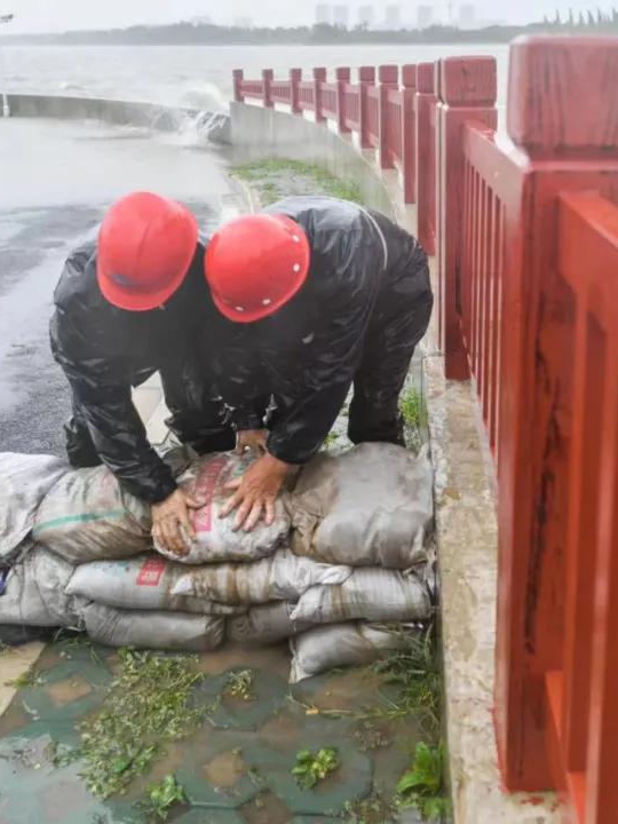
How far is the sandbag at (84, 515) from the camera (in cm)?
322.5
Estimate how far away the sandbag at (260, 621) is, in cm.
320.3
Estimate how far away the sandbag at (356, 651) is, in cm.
306.1
